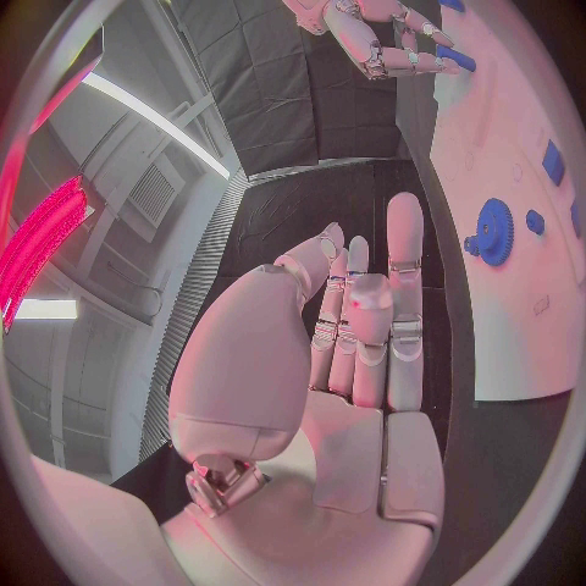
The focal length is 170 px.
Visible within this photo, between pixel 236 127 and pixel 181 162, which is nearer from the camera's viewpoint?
pixel 236 127

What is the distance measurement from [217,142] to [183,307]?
2419mm

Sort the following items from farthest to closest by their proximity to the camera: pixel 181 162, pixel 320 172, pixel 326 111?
pixel 181 162, pixel 320 172, pixel 326 111

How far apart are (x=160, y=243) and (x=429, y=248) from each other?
95.45 inches

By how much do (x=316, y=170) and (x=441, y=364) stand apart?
4.303 ft

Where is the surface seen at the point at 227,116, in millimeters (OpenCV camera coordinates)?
(-518, -1074, 922)

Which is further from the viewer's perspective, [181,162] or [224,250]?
[181,162]

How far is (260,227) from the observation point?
113.9 centimetres

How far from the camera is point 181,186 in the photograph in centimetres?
163.8

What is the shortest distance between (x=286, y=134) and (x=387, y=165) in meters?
0.765

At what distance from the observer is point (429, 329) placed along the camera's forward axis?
587 mm

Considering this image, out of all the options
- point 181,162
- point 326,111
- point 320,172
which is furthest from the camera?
point 181,162

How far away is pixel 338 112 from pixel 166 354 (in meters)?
1.861

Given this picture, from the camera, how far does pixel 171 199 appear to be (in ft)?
5.091

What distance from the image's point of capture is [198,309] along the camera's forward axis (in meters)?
1.058

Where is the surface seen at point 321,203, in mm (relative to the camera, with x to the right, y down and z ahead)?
(168, -473, 1018)

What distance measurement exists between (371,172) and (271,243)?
811mm

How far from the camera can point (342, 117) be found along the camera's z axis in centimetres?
86.0

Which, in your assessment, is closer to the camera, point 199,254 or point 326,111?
point 326,111

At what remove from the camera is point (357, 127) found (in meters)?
0.888

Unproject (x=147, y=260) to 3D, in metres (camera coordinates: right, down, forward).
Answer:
(-1.652, -0.292, 1.389)

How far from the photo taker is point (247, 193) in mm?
1433

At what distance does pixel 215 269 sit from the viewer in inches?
45.30
